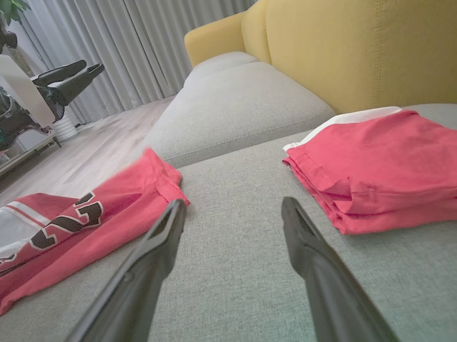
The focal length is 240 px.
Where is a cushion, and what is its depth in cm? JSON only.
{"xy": [241, 108], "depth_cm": 63.0}
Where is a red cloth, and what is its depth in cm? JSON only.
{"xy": [395, 171], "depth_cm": 19.0}
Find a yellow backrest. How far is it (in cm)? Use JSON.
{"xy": [379, 49], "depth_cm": 45.2}
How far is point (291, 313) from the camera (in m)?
0.15
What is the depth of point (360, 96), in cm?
53.0
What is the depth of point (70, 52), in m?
3.10
